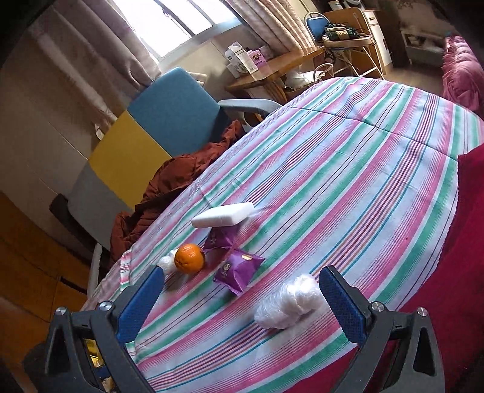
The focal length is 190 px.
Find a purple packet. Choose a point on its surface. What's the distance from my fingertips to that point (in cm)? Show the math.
Where the fingertips would meet: at (242, 262), depth: about 12.9 cm
Purple packet: at (239, 266), depth: about 22.1 cm
Forward = object depth - fingertip depth = 22.1 - 12.9 = 9.2 cm
Right of the fingertips: about -0.3 cm
Down from the fingertips: about 3.1 cm
Straight-line distance = sqrt(forward^2 + right^2 + down^2) = sqrt(9.2^2 + (-0.3)^2 + 3.1^2) = 9.7 cm
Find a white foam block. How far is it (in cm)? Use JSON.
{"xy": [227, 214], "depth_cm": 25.8}
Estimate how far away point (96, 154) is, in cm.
78.0
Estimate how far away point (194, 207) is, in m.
0.412
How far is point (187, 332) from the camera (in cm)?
23.2
